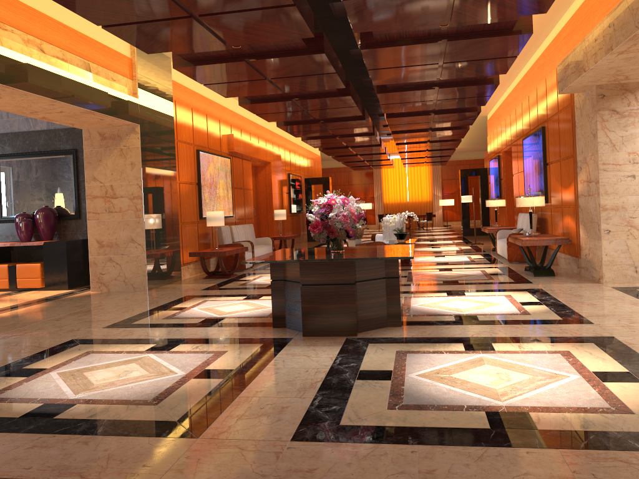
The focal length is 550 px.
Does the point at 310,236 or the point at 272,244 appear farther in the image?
the point at 310,236

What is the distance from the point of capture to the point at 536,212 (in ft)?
37.7

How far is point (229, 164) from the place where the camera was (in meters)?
13.4

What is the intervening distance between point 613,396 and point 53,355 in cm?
445

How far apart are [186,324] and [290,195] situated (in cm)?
1370

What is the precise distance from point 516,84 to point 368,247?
8926 millimetres

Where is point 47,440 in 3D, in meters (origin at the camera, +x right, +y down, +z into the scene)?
(-1.49, 1.22, 3.03)

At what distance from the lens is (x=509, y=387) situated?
355 cm

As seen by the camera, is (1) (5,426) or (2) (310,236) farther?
(2) (310,236)

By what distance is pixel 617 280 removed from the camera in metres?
7.56

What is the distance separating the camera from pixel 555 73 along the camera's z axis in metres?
9.50

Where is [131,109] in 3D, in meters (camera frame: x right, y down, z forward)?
(-3.00, -1.73, 8.85)

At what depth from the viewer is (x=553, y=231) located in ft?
33.1

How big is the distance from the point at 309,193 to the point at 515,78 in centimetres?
998

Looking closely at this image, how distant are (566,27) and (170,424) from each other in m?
8.46

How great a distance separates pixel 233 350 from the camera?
4.85 m

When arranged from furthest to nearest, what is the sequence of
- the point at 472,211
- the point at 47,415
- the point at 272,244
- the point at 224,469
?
the point at 472,211 → the point at 272,244 → the point at 47,415 → the point at 224,469

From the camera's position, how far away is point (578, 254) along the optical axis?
8660 millimetres

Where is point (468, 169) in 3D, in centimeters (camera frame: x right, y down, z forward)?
(554, -176, 2050)

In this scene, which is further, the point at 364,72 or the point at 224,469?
the point at 364,72

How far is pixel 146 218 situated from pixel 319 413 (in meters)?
6.68

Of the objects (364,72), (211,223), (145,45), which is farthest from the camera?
(364,72)

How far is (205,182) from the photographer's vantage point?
1181 cm
